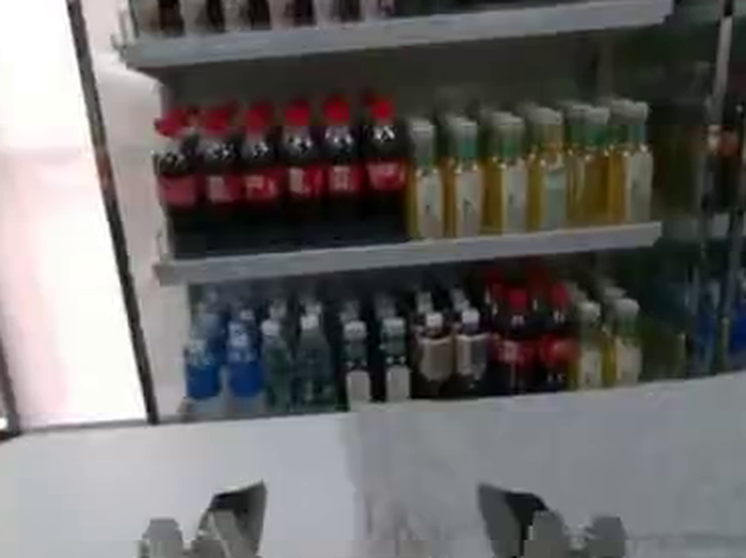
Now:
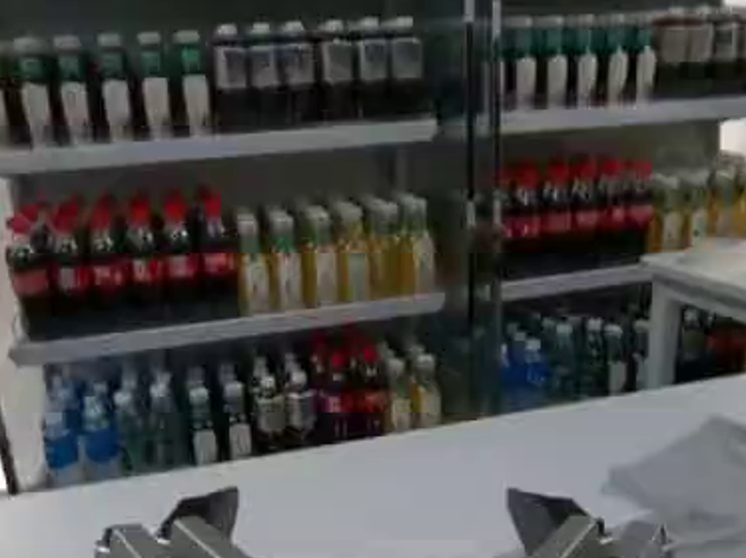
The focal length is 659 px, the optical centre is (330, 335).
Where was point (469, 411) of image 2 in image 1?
[683, 370]
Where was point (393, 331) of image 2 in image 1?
[586, 269]
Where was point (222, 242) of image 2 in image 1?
[391, 151]
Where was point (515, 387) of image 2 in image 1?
[743, 346]
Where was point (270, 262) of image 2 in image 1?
[446, 177]
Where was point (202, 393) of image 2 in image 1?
[358, 328]
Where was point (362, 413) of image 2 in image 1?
[543, 364]
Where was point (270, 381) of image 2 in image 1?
[436, 319]
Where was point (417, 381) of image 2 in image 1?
[613, 331]
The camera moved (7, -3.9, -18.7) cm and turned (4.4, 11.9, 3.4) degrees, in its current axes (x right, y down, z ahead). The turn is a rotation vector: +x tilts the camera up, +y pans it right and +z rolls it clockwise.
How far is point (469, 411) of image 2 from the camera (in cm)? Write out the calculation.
Match in image 1: (683, 370)
Lens distortion: small
Corrected for the turn = (683, 370) rotated by (-4.4, -11.9, -3.4) degrees = (527, 401)
Disparity in x = 527 − 469 = 58 px
Pixels from centre = 527 − 330 = 197 px
Depth = (focal length × move right − pixels from centre × move ahead) ÷ disparity = (659 × 7 − 197 × (-18.7)) ÷ 58 = (4613 − (-3683.9)) ÷ 58 = 8296.9 ÷ 58 = 143.0 cm
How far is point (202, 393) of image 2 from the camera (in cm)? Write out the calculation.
Match in image 1: (358, 328)
Lens distortion: small
Corrected for the turn = (358, 328) rotated by (-4.4, -11.9, -3.4) degrees = (221, 382)
Disparity in x = 221 − 202 = 19 px
Pixels from centre = 221 − 330 = -109 px
Depth = (focal length × move right − pixels from centre × move ahead) ÷ disparity = (659 × 7 − (-109) × (-18.7)) ÷ 19 = (4613 − 2038.3) ÷ 19 = 2574.7 ÷ 19 = 135.5 cm
